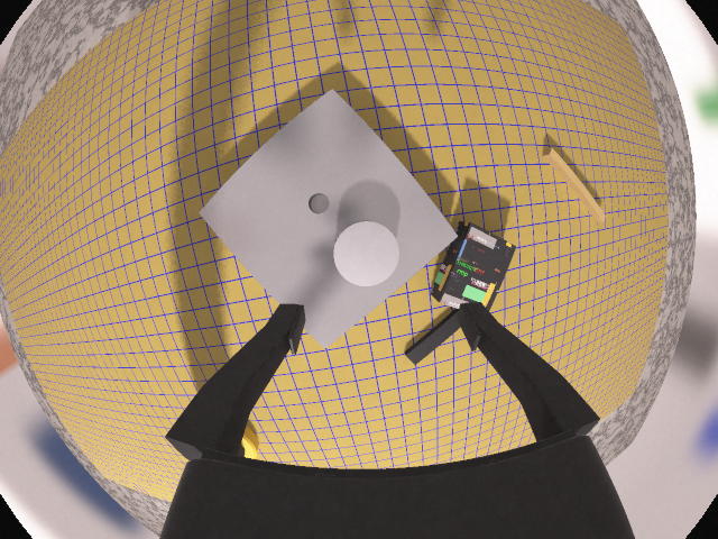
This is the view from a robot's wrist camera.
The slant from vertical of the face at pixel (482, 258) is 90°.
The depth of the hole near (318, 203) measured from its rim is 0.7 inches.
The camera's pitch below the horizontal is 77°.
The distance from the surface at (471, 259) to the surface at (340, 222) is 5.0 inches.
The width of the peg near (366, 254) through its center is 2.0 inches.
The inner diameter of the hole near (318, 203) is 0.7 inches.
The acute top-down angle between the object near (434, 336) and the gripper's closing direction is 41°.
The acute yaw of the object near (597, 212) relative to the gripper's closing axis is 30°.
